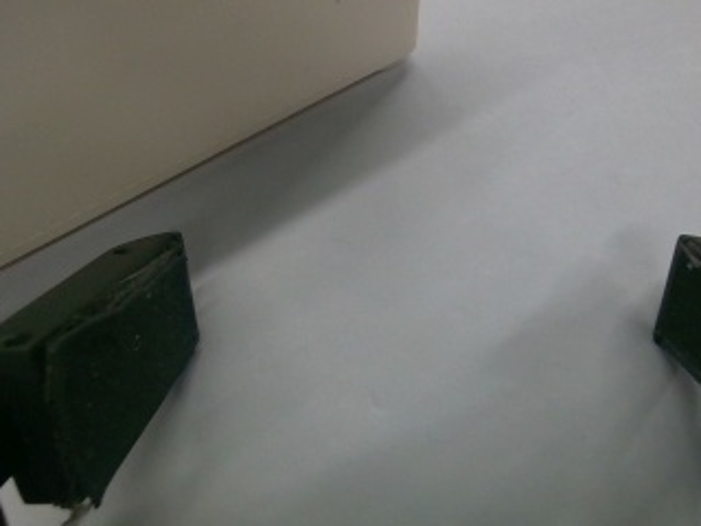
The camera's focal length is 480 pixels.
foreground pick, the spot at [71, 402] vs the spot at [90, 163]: The spot at [71, 402]
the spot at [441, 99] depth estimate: 0.117 m
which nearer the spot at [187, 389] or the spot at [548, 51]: The spot at [187, 389]
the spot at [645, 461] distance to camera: 0.073 m
